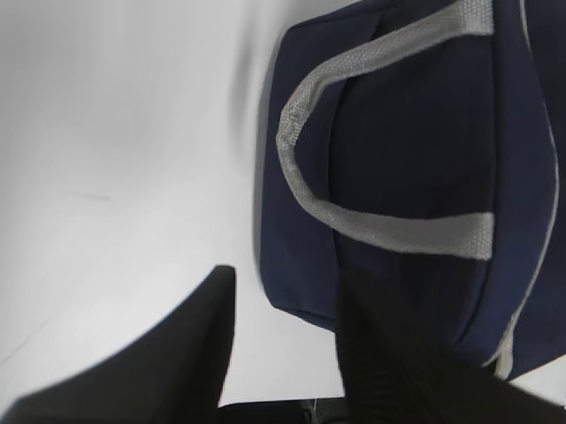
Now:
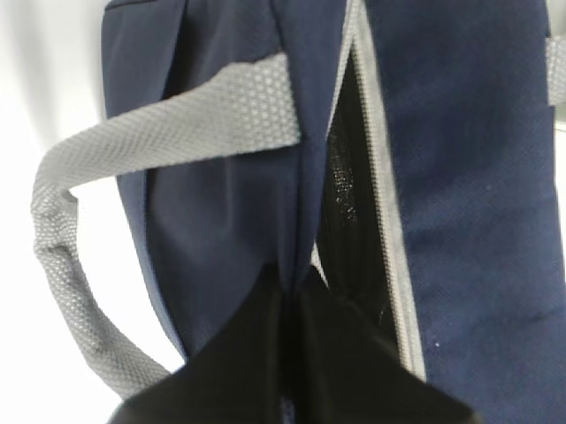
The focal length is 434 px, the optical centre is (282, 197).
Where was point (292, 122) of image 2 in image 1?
out of view
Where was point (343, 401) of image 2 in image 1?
on the gripper
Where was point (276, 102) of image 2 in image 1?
out of view
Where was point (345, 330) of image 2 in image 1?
on the gripper
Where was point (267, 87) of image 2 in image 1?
out of view
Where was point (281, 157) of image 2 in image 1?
out of view
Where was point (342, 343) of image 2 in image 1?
on the gripper
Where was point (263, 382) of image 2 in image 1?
on the gripper
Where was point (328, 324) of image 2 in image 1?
on the gripper
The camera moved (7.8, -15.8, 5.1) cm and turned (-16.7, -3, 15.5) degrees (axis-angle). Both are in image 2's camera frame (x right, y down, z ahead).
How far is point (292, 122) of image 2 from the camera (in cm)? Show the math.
Match in image 1: out of view, so can't triangulate
Depth by eye ≈ 9.4 cm
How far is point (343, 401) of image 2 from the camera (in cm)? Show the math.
Match in image 1: it moves with the camera, so can't triangulate
Depth by eye ≈ 5.9 cm
